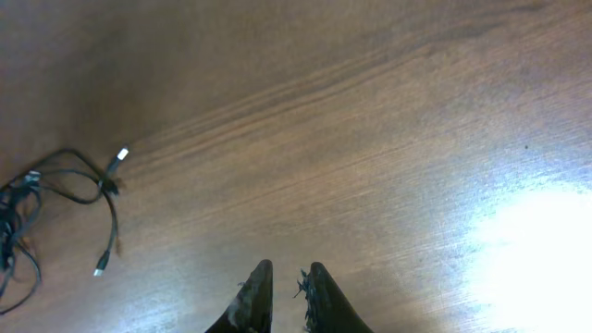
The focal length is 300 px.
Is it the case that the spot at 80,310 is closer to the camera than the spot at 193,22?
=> no
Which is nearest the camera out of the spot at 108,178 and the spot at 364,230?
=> That would be the spot at 364,230.
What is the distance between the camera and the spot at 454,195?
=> Looks like 290 mm.
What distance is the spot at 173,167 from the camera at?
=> Around 341 mm.
